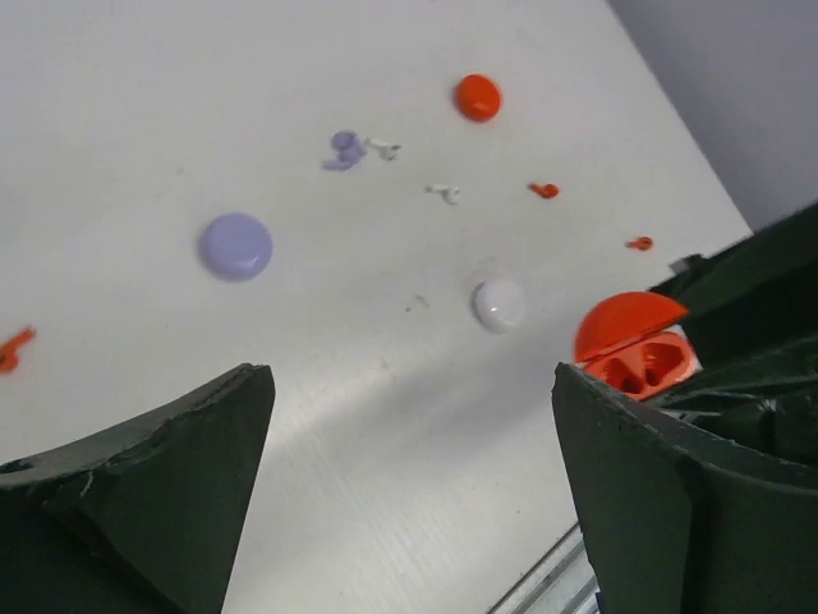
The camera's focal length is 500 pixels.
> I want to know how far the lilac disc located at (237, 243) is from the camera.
Around 36.4 cm.
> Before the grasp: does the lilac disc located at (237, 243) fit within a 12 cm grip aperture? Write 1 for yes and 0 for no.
1
